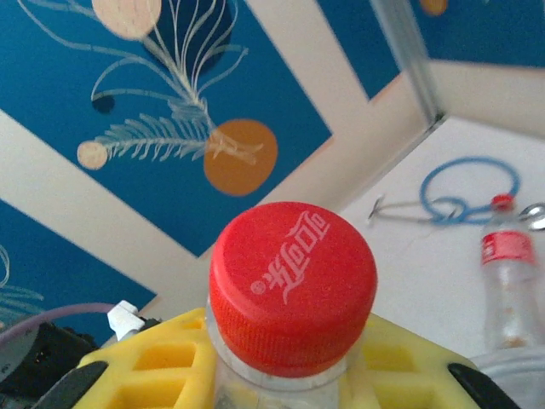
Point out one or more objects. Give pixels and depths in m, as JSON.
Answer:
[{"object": "red cap", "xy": [291, 285], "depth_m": 0.057}]

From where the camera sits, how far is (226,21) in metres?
0.571

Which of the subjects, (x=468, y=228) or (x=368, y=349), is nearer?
(x=368, y=349)

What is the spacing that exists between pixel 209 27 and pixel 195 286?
21.44 inches

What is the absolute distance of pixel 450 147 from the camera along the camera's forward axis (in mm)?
696

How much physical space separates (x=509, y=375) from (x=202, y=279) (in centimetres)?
66.6

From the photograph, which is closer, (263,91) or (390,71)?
(263,91)

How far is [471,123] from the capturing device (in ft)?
2.321

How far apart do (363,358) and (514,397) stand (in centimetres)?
19.1

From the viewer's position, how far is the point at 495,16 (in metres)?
0.518

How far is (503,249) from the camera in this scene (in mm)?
456

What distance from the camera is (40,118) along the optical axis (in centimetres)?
53.2

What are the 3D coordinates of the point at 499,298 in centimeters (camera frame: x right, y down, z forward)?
(32.1, 13.2, 46.5)

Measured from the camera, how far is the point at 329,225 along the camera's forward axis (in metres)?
0.067

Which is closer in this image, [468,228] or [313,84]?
[468,228]

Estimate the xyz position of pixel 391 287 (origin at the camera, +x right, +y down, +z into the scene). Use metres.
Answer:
(0.209, 0.144, 0.580)

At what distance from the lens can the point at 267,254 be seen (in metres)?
0.061

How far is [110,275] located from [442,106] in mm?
835
